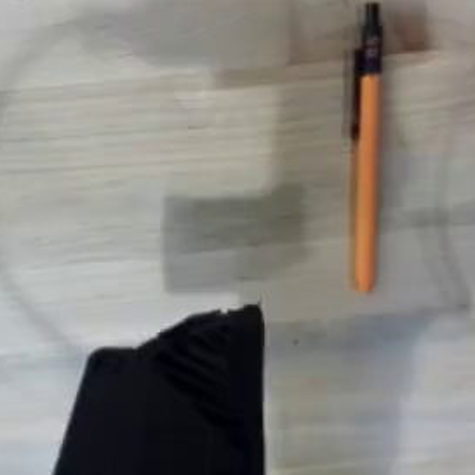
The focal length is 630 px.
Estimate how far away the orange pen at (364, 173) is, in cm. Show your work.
Real size ≈ 14.5 cm
Edge pixels: (362, 291), (369, 4)
Size in the image = √((369 - 362)² + (291 - 4)²) = 287 px
Depth = focal length · real size / size in the image = 630 · 14.5 / 287 = 31.8 cm
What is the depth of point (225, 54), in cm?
31.5
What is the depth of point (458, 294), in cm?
35.6
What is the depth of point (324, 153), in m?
0.331
